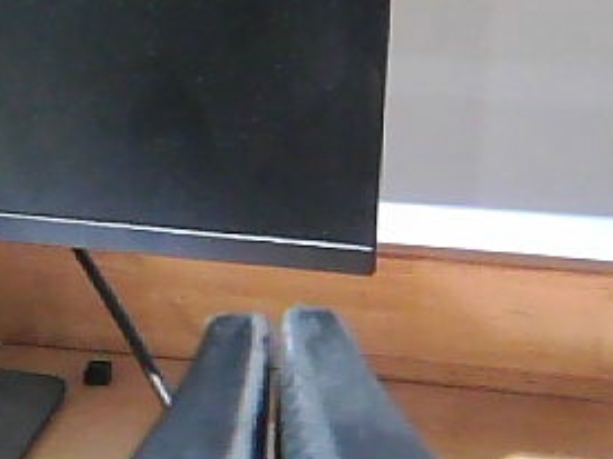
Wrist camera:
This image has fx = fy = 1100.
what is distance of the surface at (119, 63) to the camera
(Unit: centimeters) Depth: 43.6 centimeters.
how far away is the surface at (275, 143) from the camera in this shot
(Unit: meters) Depth: 0.439 meters.
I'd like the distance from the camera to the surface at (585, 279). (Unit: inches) It's 25.0 inches away.
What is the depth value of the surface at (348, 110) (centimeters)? Somewhere near 43.0 centimeters.
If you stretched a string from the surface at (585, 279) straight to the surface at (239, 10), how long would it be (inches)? Best guess: 11.9 inches.
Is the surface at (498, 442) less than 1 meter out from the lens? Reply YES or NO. YES
